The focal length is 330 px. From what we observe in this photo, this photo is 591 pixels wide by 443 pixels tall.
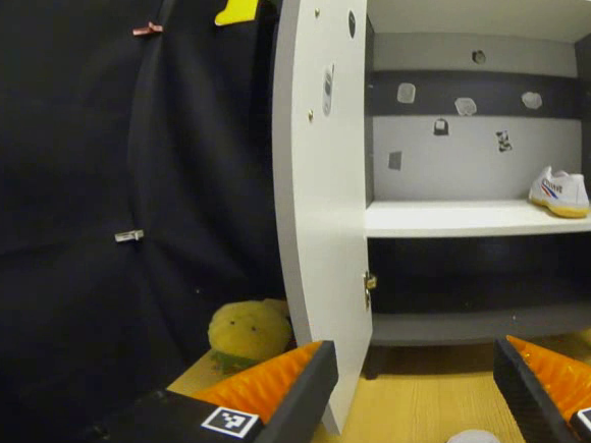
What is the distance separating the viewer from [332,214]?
0.290 meters

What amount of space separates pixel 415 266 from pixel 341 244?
419mm

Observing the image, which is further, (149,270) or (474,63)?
(149,270)

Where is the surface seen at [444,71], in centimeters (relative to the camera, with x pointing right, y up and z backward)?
(29.8, 36.6, -57.1)

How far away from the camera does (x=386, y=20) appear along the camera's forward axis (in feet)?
1.704

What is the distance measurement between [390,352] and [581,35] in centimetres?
88.3

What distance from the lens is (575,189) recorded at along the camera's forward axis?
0.342 m

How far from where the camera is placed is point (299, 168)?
0.217 m

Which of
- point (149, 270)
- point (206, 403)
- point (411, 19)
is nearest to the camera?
point (206, 403)

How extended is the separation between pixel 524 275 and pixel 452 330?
276 mm

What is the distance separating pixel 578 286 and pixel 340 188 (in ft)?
1.776

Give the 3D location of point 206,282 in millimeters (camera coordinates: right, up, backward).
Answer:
(-293, -217, -1000)

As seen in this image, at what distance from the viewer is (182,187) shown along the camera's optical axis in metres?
0.985

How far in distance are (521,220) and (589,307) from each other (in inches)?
9.46

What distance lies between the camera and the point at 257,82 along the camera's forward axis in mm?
870

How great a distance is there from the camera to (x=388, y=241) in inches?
27.18

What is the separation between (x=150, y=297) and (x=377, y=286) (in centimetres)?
72.6

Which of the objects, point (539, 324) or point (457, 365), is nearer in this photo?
point (539, 324)

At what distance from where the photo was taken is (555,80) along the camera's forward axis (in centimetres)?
48.1

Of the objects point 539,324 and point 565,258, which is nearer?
point 539,324

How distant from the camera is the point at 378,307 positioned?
21.98 inches

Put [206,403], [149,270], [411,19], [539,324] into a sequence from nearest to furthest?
[206,403] → [539,324] → [411,19] → [149,270]

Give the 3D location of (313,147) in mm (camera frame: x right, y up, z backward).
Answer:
(12, 63, -239)
